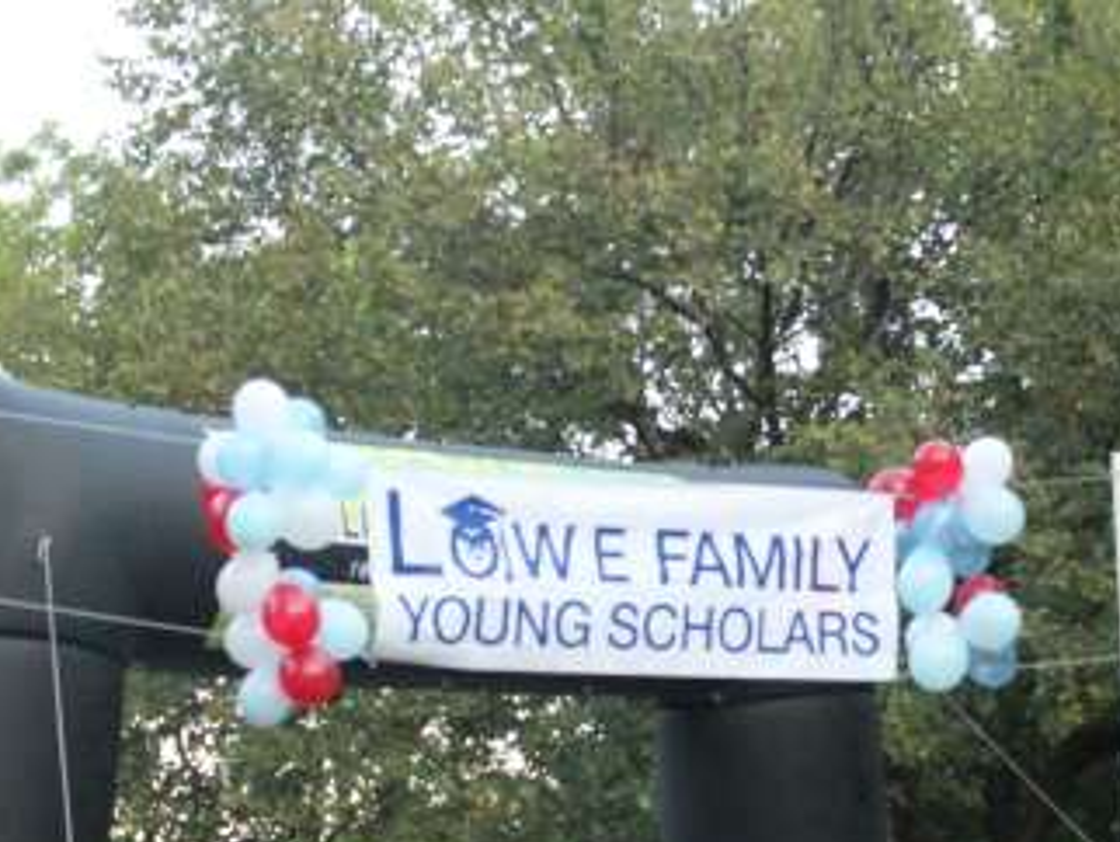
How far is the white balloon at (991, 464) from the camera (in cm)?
1412.1
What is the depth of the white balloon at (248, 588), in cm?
1217.6
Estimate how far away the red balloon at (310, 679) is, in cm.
1230.5
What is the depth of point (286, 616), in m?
12.211
